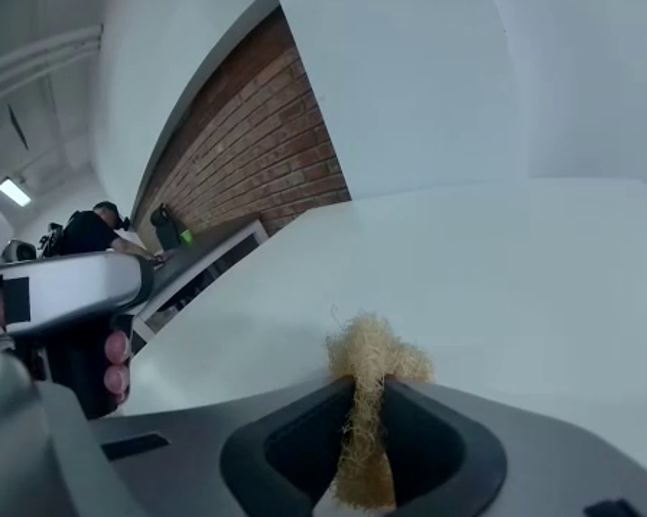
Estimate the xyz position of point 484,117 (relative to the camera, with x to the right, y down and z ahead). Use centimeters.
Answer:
(26.3, -25.1, 27.8)

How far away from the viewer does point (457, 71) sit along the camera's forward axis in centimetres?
26.2

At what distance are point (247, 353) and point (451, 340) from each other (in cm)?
19.8

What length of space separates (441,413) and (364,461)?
0.189 ft

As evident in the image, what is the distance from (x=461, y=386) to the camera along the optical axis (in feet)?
0.340

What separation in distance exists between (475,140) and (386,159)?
0.611ft

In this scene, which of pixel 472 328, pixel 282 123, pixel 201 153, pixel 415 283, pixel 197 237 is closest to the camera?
pixel 472 328

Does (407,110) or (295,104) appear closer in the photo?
(407,110)

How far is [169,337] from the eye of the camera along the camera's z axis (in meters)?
0.332

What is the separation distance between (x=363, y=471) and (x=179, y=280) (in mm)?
971

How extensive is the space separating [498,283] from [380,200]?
353 millimetres

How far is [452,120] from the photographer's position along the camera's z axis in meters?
0.314

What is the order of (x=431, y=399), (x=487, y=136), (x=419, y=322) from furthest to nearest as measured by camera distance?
(x=487, y=136) → (x=419, y=322) → (x=431, y=399)

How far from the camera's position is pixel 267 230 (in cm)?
119.2

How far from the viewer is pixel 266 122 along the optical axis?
0.786 meters

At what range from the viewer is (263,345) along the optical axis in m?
0.222

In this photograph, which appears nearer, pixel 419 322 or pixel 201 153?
pixel 419 322

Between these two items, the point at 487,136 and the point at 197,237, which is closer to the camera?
the point at 487,136

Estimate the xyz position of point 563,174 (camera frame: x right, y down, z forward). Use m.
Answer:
(0.410, -0.161, 0.232)

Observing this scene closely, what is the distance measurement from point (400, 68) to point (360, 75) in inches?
3.29

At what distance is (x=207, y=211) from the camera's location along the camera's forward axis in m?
1.496

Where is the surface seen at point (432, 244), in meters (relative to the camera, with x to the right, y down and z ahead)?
(0.131, -0.018, 0.244)

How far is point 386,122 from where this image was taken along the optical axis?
39.1 cm
